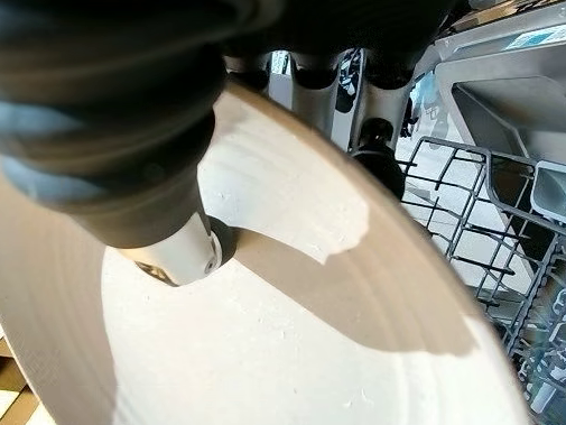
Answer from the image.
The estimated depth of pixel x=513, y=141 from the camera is 52cm.
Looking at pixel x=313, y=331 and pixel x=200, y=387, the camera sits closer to pixel x=313, y=331.
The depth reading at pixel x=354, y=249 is 9cm.
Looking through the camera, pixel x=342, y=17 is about 7cm away.
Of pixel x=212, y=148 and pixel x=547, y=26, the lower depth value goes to pixel x=212, y=148.
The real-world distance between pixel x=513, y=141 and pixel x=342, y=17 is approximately 55cm.
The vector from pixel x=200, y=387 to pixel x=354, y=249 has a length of 11cm.
